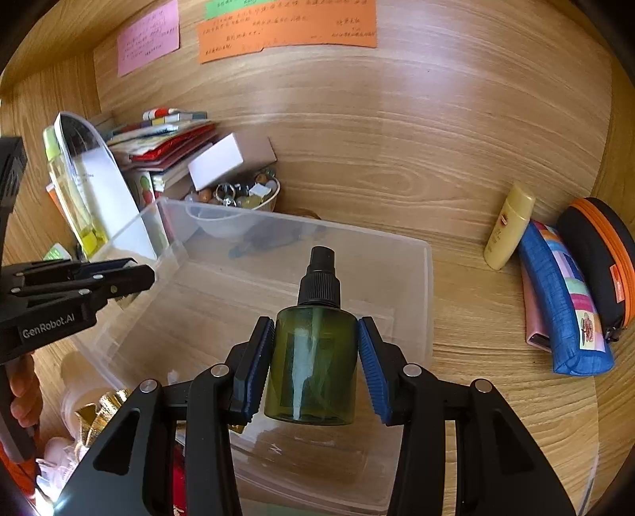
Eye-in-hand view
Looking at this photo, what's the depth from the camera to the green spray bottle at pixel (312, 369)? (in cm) About 9.1 centimetres from the camera.
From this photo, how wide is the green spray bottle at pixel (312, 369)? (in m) My estimate is 0.036 metres.
